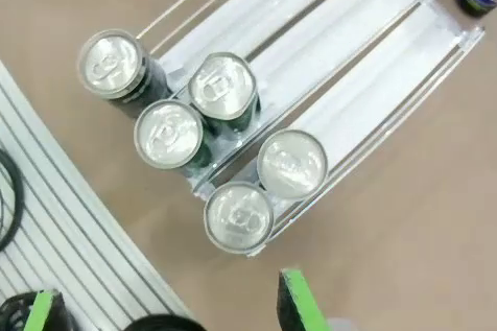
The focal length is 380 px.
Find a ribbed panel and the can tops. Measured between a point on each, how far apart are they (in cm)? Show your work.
Ribbed panel: at (24, 208), depth ≈ 60.0 cm
Can tops: at (168, 132), depth ≈ 27.5 cm
Difference in the image plane ≈ 28.8 cm
Depth difference = 60.0 - 27.5 = 32.5 cm
Straight-line distance = √(difference in the image plane² + depth difference²) = √(28.8² + 32.5²) = 43.4 cm
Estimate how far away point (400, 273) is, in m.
0.38
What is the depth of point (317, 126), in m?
0.39
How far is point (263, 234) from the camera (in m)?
0.27
